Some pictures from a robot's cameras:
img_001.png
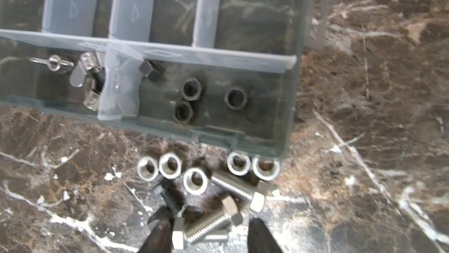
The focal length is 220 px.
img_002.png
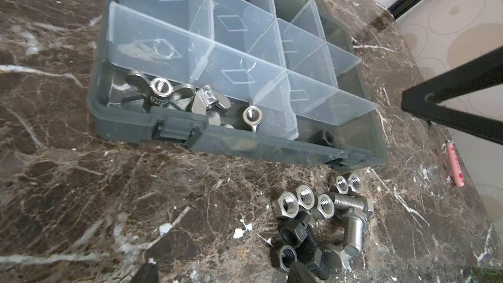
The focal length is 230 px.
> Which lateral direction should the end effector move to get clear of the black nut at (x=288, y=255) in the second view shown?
Left
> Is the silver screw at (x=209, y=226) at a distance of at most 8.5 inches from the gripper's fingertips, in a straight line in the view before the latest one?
Yes
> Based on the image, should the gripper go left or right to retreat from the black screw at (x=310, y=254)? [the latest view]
Left
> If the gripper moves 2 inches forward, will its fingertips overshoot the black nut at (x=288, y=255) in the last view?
No
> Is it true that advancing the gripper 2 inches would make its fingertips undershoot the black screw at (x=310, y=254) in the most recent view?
Yes
